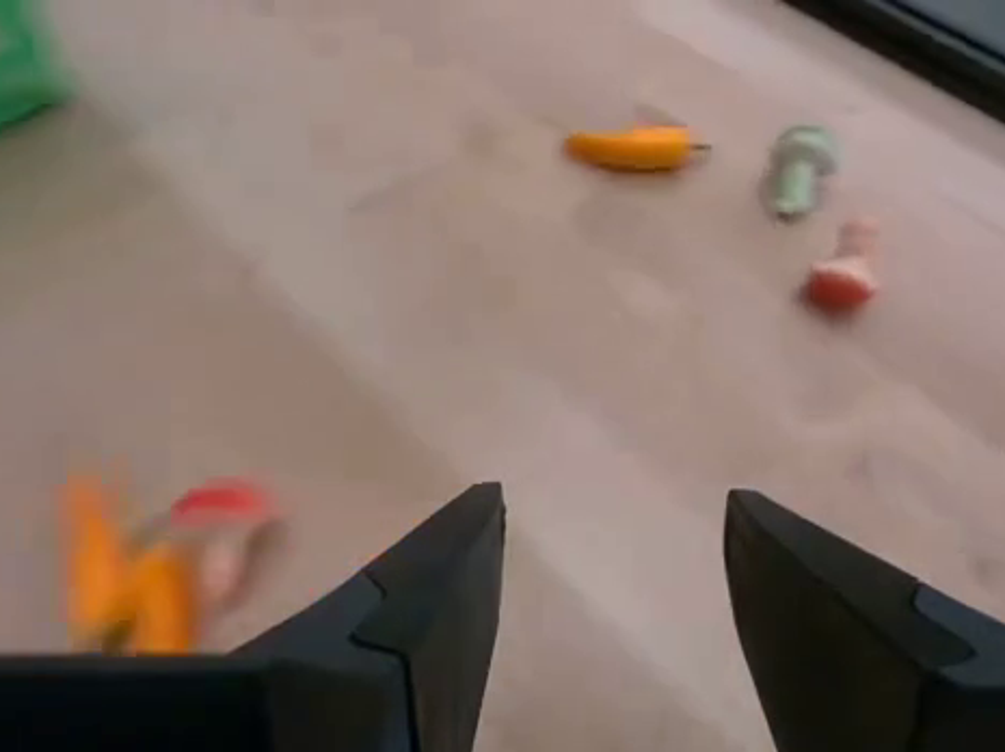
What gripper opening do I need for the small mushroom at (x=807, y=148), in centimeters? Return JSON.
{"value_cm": 2.3}
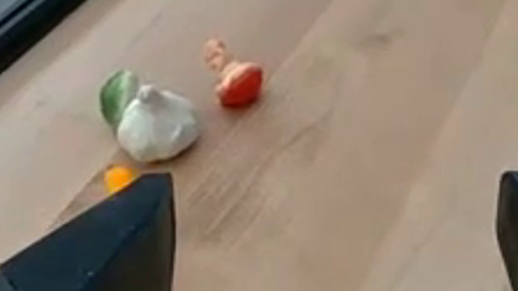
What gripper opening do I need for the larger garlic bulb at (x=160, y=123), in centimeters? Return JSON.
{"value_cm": 3.4}
